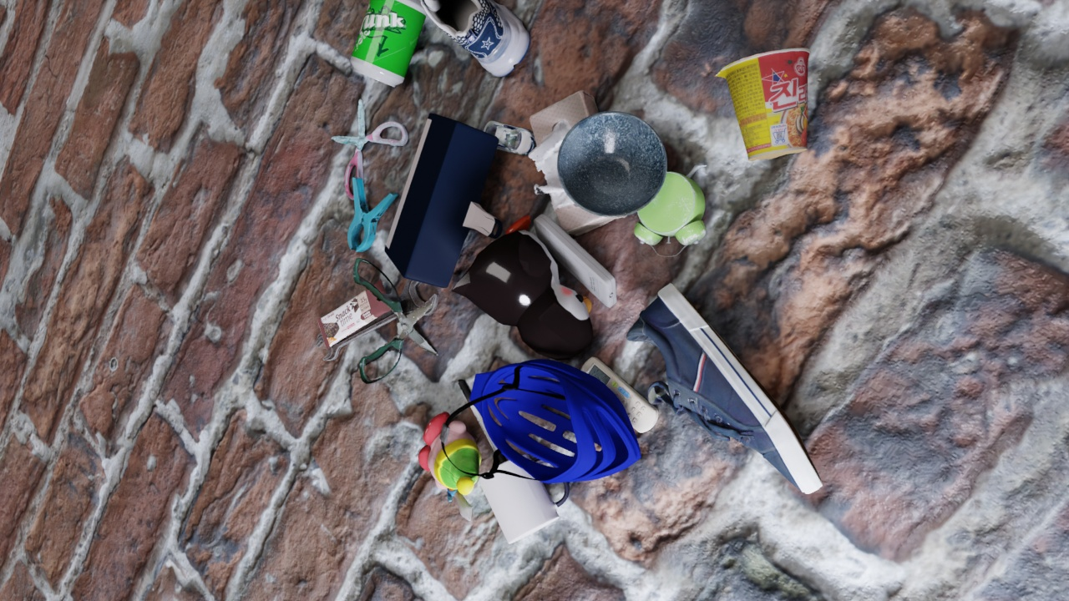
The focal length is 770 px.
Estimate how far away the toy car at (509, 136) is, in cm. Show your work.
Opposite edges: (483, 130), (534, 143)
Actual size parallel to the image plane: about 7.8 cm
Size in the image = sqrt((534 - 483)^2 + (143 - 130)^2) = 53 px
Distance from the camera = focal length * actual size / size in the image = 770 * 7.8 / 53 = 113.3 cm
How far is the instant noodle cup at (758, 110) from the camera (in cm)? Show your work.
Opposite edges: (764, 52), (764, 158)
Actual size parallel to the image plane: about 12.5 cm
Size in the image = 158 - 52 = 106 px
Distance from the camera = focal length * actual size / size in the image = 770 * 12.5 / 106 = 90.8 cm
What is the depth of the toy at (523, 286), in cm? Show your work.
Opposite edges: (477, 255), (593, 341)
Actual size parallel to the image plane: about 19.5 cm
Size in the image = sqrt((593 - 477)^2 + (341 - 255)^2) = 144 px
Distance from the camera = focal length * actual size / size in the image = 770 * 19.5 / 144 = 104.3 cm
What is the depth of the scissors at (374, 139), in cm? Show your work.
Opposite edges: (406, 130), (345, 192)
Actual size parallel to the image plane: about 14.6 cm
Size in the image = sqrt((406 - 345)^2 + (192 - 130)^2) = 87 px
Distance from the camera = focal length * actual size / size in the image = 770 * 14.6 / 87 = 129.2 cm
